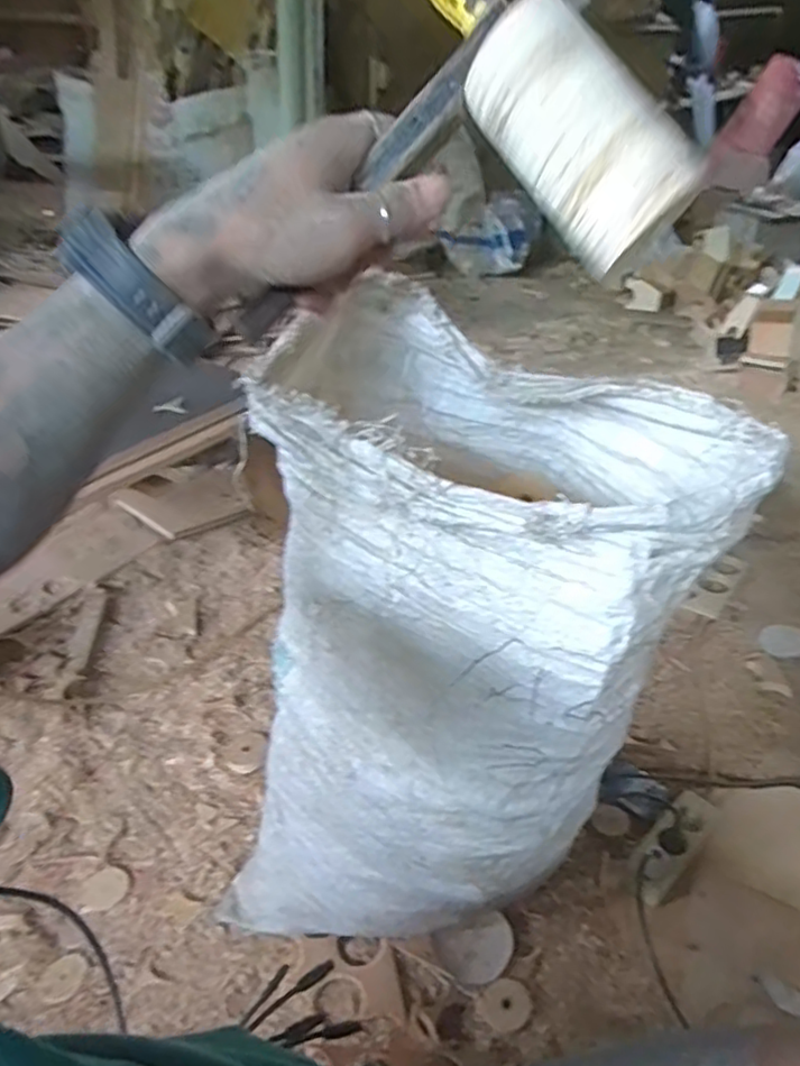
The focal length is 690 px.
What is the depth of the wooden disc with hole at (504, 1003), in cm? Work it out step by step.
Edge pixels: (485, 1025), (526, 987)
Actual size: about 6.1 cm
Size in the image = sqrt((526 - 485)^2 + (1025 - 987)^2) = 56 px
Depth = focal length * actual size / size in the image = 690 * 6.1 / 56 = 75.2 cm
